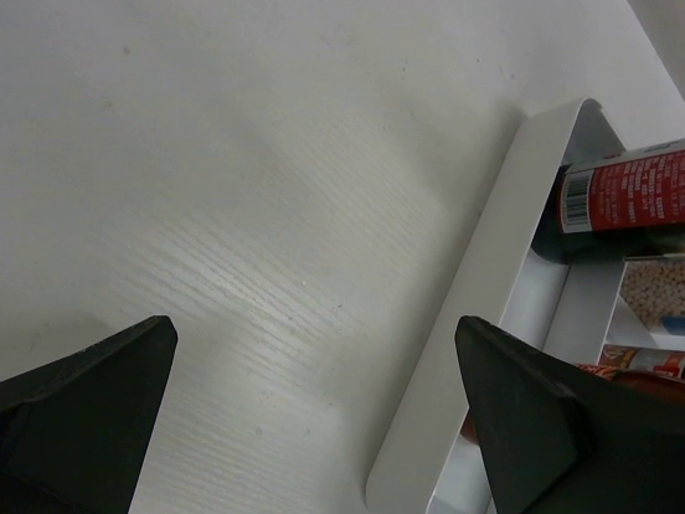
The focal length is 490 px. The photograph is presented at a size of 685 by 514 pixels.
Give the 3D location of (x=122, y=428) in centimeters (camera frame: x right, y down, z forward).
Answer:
(-5.3, 4.1, 11.3)

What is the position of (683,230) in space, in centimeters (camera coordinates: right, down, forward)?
(17.0, -1.3, 24.5)

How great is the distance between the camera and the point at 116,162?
0.592 feet

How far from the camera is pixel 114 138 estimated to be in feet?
0.593

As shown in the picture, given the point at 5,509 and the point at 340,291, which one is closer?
the point at 5,509

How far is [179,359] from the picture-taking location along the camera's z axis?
0.189 m

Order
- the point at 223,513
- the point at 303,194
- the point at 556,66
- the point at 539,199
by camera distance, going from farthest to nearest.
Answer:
the point at 556,66, the point at 539,199, the point at 303,194, the point at 223,513

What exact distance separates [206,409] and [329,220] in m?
0.101

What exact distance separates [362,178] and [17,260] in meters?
0.154

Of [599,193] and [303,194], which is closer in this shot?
[303,194]

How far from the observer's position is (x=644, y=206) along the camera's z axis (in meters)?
0.251

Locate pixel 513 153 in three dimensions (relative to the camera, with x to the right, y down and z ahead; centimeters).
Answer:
(10.6, -6.4, 30.5)

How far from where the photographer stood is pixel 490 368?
119 millimetres

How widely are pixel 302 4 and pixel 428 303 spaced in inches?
6.45

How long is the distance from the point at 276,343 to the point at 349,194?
0.267ft

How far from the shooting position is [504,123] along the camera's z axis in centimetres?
31.4

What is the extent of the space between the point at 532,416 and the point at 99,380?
91 millimetres

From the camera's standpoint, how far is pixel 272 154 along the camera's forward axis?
0.218m

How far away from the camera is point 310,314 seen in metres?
0.224

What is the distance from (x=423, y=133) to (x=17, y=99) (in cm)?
19.2

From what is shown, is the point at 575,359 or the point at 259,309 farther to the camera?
the point at 575,359

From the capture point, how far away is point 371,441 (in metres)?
0.238

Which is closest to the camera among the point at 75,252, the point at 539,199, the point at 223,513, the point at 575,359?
the point at 75,252
